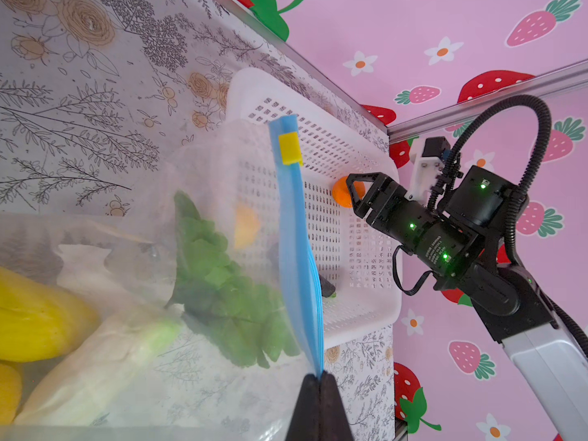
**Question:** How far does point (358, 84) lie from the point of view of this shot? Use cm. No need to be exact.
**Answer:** Close to 58cm.

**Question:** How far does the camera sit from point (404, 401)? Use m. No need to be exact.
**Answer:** It's roughly 0.68m from the lens.

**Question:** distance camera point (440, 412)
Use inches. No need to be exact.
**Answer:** 24in or so.

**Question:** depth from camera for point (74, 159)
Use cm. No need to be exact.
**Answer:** It's roughly 26cm from the lens.

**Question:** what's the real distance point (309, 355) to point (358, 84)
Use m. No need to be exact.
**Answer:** About 0.59m.

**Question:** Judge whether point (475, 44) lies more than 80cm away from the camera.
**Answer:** no

